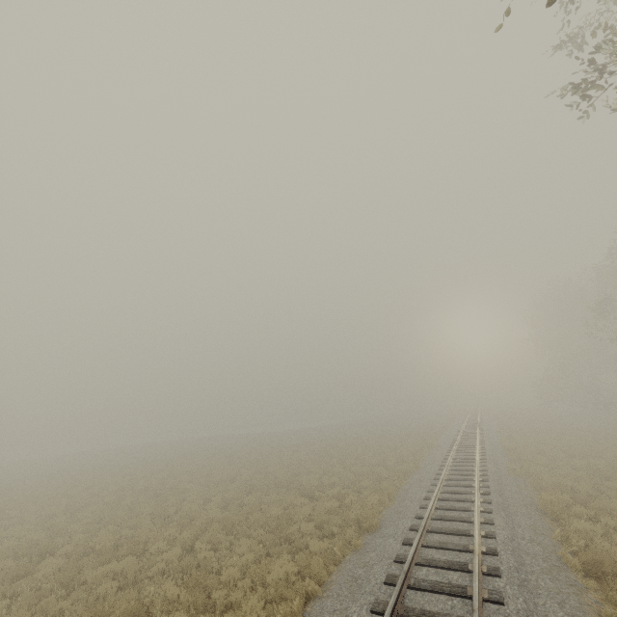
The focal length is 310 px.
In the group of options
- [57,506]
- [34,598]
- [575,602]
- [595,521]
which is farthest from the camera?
[57,506]

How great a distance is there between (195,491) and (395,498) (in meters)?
11.8

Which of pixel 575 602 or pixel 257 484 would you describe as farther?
pixel 257 484

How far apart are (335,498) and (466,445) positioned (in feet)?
48.2

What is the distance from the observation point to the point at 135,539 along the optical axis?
1199 cm

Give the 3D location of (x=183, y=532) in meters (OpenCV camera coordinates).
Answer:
(-4.91, 8.82, 12.14)

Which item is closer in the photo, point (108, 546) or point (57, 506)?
point (108, 546)

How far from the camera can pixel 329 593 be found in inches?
295

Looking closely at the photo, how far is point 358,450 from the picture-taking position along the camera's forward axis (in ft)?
92.3

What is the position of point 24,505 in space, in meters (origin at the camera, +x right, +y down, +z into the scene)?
(-16.84, 11.69, 18.30)

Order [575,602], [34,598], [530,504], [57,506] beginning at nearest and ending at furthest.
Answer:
[575,602]
[34,598]
[530,504]
[57,506]

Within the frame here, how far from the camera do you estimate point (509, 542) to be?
8891 millimetres

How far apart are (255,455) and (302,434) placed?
64.0 ft

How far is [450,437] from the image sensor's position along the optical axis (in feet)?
99.4

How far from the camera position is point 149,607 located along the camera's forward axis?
7.81 m

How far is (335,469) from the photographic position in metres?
20.8

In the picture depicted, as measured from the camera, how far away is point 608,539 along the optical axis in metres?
9.22

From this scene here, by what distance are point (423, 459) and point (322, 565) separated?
1636cm

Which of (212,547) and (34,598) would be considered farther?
(212,547)
